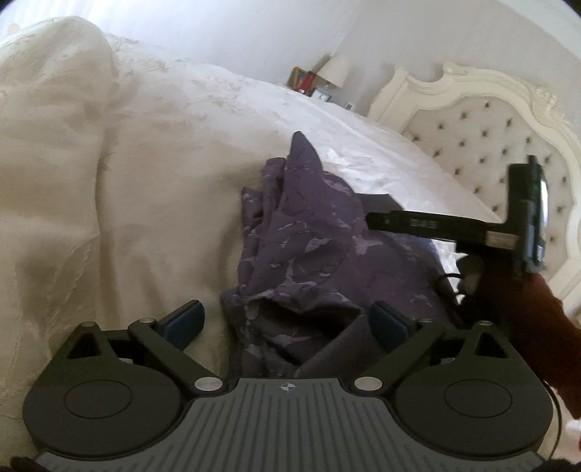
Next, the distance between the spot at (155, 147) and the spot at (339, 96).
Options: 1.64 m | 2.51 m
1.64 m

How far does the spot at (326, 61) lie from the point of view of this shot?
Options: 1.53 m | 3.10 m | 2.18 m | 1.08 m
1.53 m

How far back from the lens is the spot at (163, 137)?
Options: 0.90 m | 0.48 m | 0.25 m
0.25 m

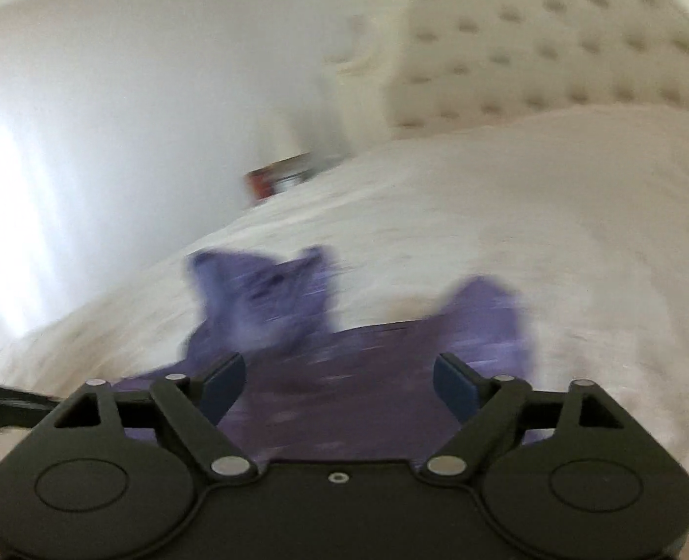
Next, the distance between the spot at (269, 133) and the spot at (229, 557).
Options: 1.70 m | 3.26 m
1.70 m

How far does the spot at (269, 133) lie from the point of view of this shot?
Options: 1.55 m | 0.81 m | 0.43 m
1.55 m

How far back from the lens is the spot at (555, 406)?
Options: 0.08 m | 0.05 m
0.08 m

